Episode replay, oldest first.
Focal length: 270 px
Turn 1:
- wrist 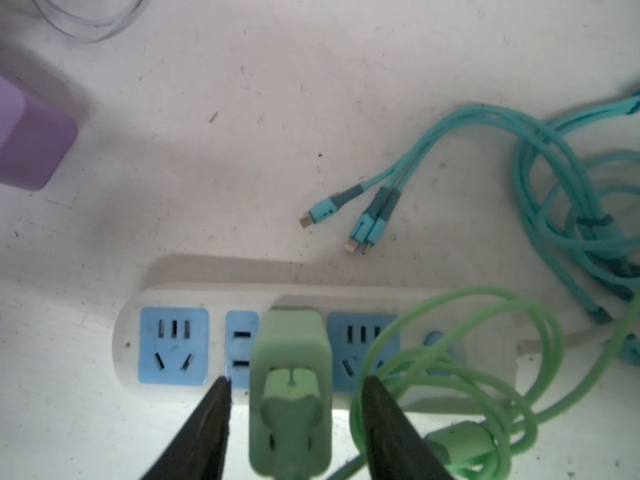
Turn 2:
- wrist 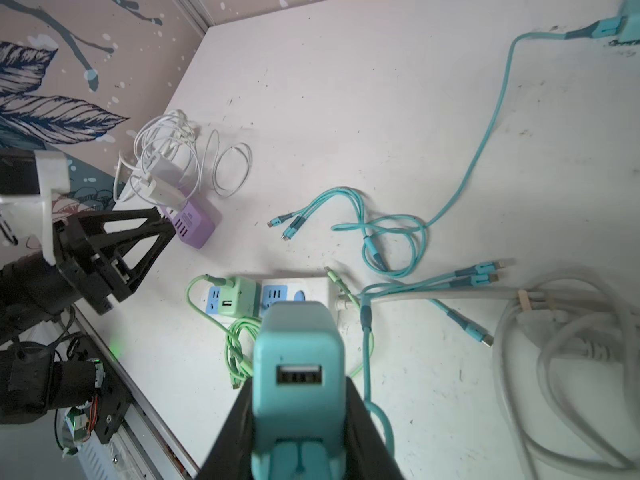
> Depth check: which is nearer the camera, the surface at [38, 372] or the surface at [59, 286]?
Between the surface at [38, 372] and the surface at [59, 286], the one that comes first in depth is the surface at [59, 286].
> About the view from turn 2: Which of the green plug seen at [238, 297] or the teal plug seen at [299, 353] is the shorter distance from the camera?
Between the teal plug seen at [299, 353] and the green plug seen at [238, 297], the nearer to the camera turns out to be the teal plug.
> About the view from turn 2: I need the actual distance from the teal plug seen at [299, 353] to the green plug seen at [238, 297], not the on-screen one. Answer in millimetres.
Between the teal plug seen at [299, 353] and the green plug seen at [238, 297], the distance is 224 mm.
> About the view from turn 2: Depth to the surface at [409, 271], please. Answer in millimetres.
The depth of the surface at [409, 271] is 289 mm.
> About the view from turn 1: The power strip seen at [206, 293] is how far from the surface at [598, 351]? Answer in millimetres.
The surface at [598, 351] and the power strip seen at [206, 293] sit about 214 mm from each other.
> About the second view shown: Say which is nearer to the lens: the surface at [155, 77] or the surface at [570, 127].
When the surface at [155, 77] and the surface at [570, 127] are compared by distance to the camera, the closer is the surface at [570, 127].
